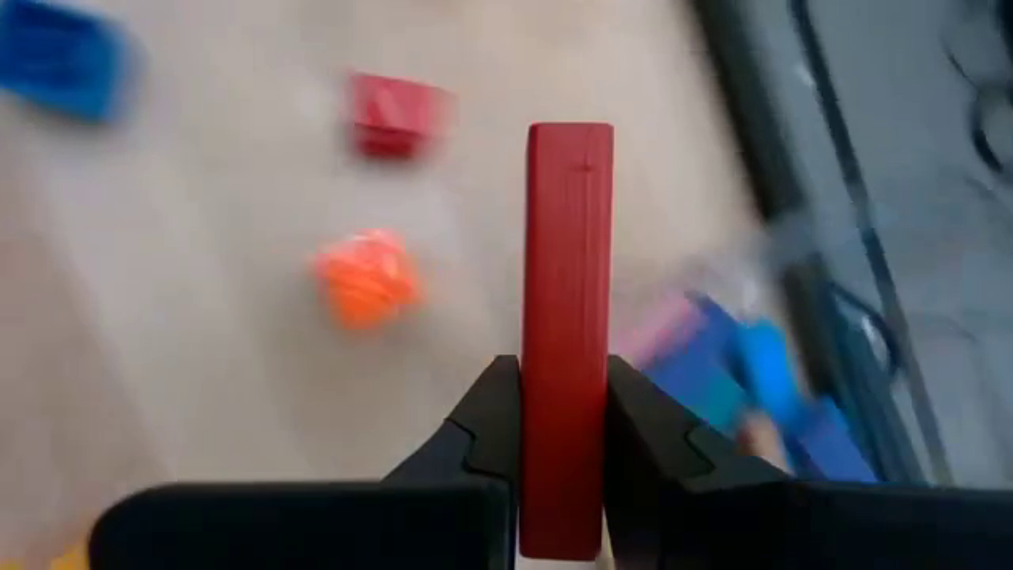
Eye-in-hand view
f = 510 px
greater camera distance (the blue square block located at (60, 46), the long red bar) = blue square block
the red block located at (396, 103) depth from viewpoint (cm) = 18.9
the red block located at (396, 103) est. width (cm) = 3.0
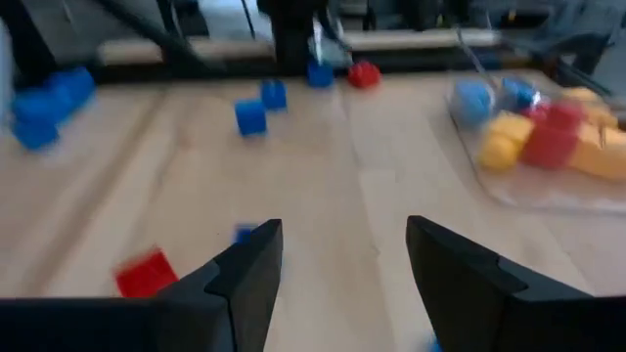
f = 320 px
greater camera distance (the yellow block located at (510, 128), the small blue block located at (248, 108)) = small blue block
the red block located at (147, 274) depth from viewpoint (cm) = 20.5
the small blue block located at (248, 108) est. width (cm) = 3.1
